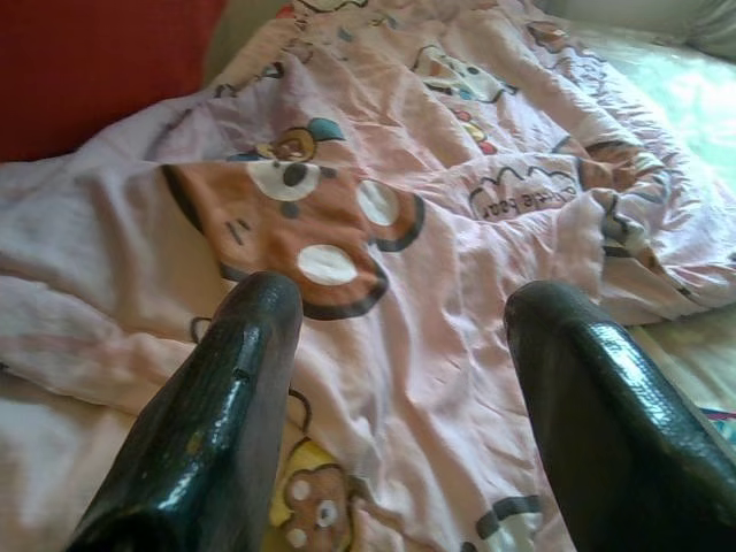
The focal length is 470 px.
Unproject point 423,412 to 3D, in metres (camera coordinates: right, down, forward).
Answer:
(0.037, 0.092, 0.316)

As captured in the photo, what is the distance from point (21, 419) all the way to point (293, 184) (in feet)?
0.740

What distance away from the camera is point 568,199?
489 mm

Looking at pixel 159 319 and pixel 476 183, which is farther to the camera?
pixel 476 183

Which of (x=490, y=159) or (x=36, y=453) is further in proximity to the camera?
(x=490, y=159)

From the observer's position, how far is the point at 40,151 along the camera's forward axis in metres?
0.423

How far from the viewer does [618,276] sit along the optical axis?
0.434m

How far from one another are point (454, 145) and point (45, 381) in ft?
1.616

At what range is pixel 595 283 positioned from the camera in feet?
1.314

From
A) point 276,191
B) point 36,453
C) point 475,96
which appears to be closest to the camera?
point 36,453

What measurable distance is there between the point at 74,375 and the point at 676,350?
487 millimetres

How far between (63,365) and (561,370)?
29.9cm

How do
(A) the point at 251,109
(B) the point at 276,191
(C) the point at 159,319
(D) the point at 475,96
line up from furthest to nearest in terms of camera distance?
(D) the point at 475,96
(A) the point at 251,109
(B) the point at 276,191
(C) the point at 159,319

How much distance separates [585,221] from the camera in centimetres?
42.9

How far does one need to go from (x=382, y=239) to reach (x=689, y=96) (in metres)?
0.918

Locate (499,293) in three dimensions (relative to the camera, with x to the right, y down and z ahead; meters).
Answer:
(0.111, 0.015, 0.396)

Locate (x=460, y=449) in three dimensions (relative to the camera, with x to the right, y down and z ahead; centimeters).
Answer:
(6.0, 11.3, 30.4)

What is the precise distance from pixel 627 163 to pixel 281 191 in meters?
0.484

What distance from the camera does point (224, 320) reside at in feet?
0.259

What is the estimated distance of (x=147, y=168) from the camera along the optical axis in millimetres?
350

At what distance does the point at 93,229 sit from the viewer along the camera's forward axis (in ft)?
1.048

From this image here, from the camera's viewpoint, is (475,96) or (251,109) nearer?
(251,109)

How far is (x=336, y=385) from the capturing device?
0.288 meters
